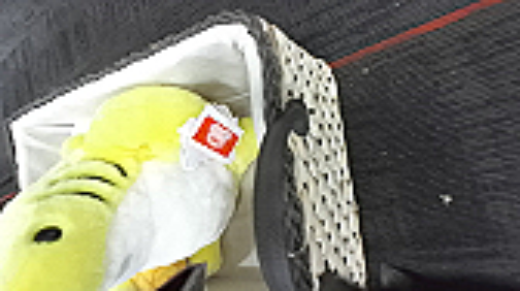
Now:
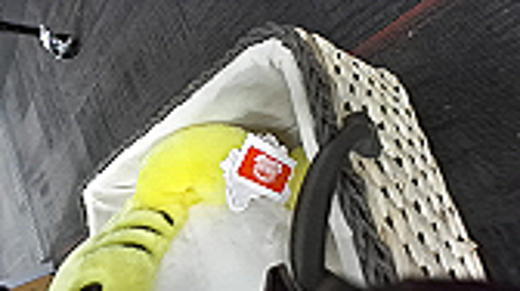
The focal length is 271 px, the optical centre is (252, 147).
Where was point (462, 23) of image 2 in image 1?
[415, 72]
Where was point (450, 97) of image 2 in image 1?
[390, 143]
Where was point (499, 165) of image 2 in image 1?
[420, 221]
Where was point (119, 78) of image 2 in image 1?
[53, 37]
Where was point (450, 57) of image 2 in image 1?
[398, 103]
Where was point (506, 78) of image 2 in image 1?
[442, 138]
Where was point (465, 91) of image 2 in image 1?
[405, 141]
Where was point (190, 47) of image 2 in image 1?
[140, 24]
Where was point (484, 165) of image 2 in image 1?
[407, 218]
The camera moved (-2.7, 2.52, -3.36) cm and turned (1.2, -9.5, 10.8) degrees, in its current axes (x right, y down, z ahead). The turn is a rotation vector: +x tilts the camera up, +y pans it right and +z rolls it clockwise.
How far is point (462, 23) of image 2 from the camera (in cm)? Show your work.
Match in image 1: (415, 72)
Lens distortion: small
Without the rotation = (415, 72) rotated by (-1.2, 9.5, -10.8) degrees = (462, 32)
Disparity in y = 32 - 23 = 9 px, too small to triangulate
Depth: about 28.4 cm
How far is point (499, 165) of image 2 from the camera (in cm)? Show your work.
Match in image 1: (420, 221)
Lens distortion: small
Without the rotation = (420, 221) rotated by (-1.2, 9.5, -10.8) degrees = (505, 195)
Disparity in y = 195 - 165 = 30 px
Pixels from centre = 195 - 147 = 48 px
Depth = (focal length * move down - pixels from centre * move ahead) / disparity = (271 * 2.52 - 48 * (-3.36)) / 30 = (682.92 - (-161.28)) / 30 = 844.2 / 30 = 28.1 cm
